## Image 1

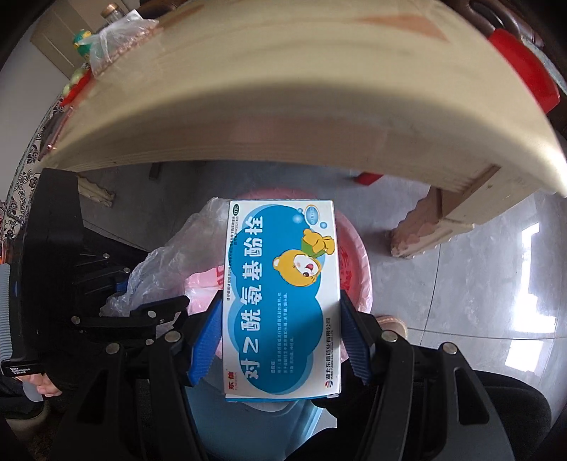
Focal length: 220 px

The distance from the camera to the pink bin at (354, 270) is 27.8 cm.
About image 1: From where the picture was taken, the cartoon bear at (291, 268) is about 11.2 cm away.
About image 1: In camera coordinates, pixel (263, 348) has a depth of 9.8 cm.
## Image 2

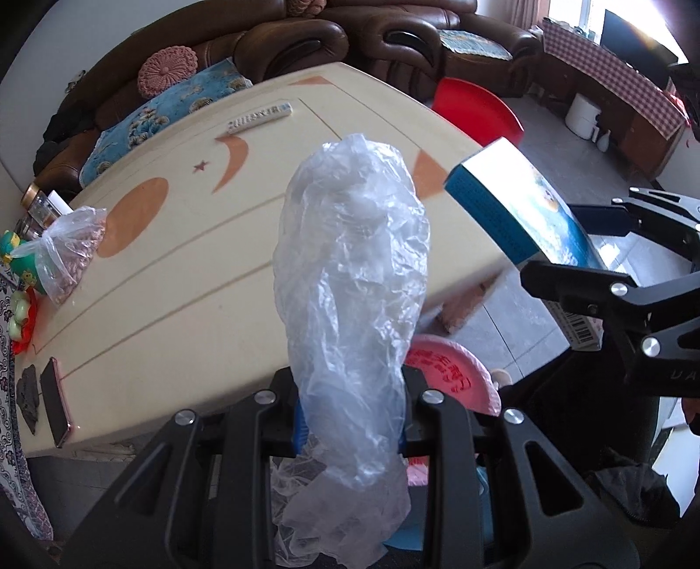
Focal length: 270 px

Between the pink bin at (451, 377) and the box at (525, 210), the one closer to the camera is the box.
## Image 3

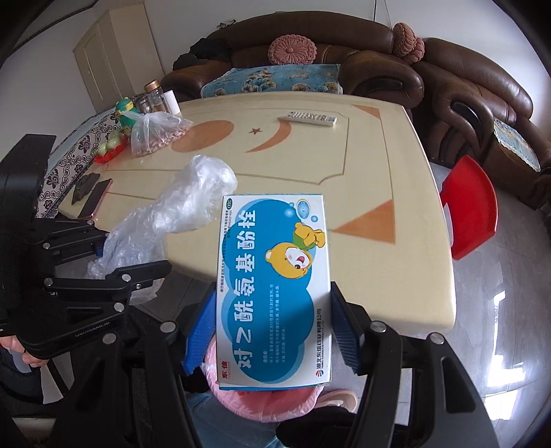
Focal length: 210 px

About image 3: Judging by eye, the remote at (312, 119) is 51.3 cm from the camera.
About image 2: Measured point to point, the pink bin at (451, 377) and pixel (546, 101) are 247.6 cm apart.
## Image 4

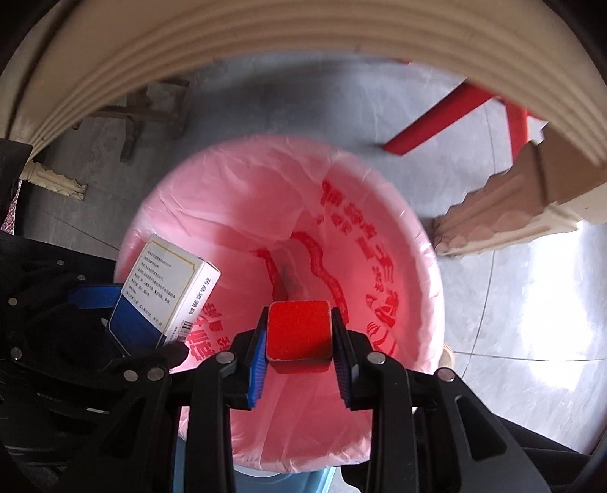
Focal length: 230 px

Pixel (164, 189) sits 16.2 cm from the camera.
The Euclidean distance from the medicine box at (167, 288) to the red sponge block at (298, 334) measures 8.3 cm.
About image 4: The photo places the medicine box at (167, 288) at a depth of 12.1 cm.
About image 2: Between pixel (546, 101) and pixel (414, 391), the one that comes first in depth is pixel (414, 391).
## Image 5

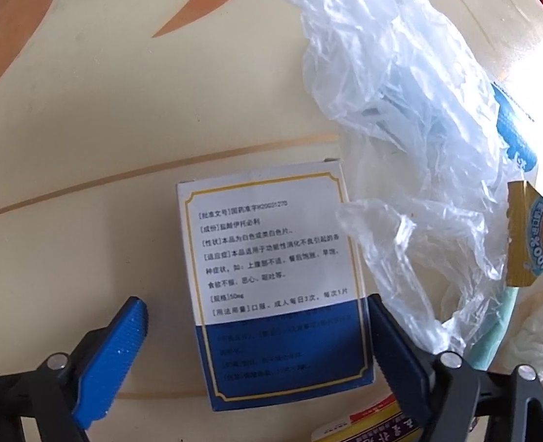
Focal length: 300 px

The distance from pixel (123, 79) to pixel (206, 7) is 11.0 cm.
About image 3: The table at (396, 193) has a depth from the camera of 34.9 cm.
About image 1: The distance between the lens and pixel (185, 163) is 72.7 cm.
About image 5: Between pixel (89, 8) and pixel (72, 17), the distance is 2.4 cm.
